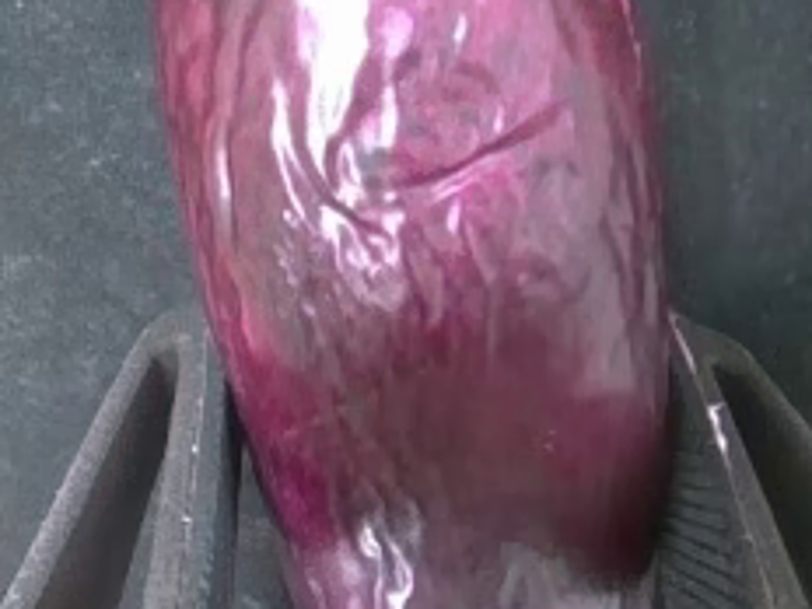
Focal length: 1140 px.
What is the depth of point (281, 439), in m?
0.100
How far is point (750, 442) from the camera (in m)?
0.103
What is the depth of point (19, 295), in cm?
13.0
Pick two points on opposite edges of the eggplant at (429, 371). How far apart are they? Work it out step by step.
True size ≈ 3.8 cm
Edges: (240, 405), (668, 329)
Apparent size = √((668 − 240)² + (405 − 329)²) = 435 px
